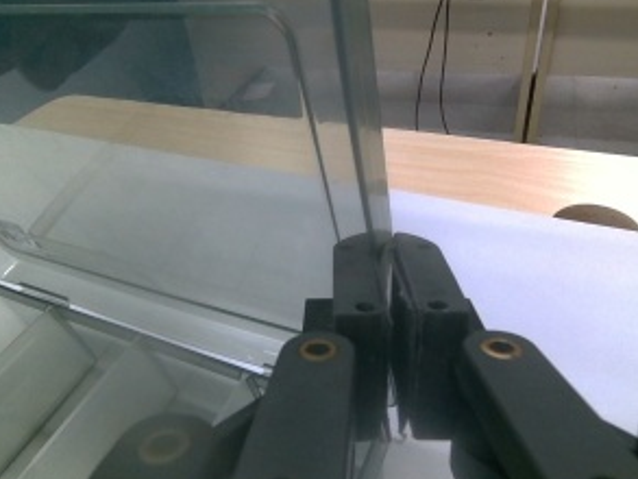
Camera distance of pixel <14, 286> in cm?
The camera is separated from pixel <14, 286> by 21.6 cm.
Quick one: depth of pixel <351, 288> in cm?
Pixel <351, 288> appears at a camera distance of 8.4 cm.
What distance is the thin lid at <151, 203> from the camera at in cm?
The thin lid at <151, 203> lies at roughly 14.3 cm from the camera.
From the camera, how far is pixel <438, 194> in cm?
Pixel <438, 194> sits 31.5 cm from the camera.
What's the depth of pixel <277, 179> in this frame in cm?
From where the picture was taken, pixel <277, 179> is about 9.8 cm away.
Seen from the camera, which is farther off, pixel <606, 299> or pixel <484, 397>?
Depth comparison of pixel <606, 299> and pixel <484, 397>: the farther is pixel <606, 299>.
Estimate the distance from the camera to pixel <112, 218>. Report lengths in cm.
The z-distance from the camera to pixel <112, 218> is 16.7 cm.
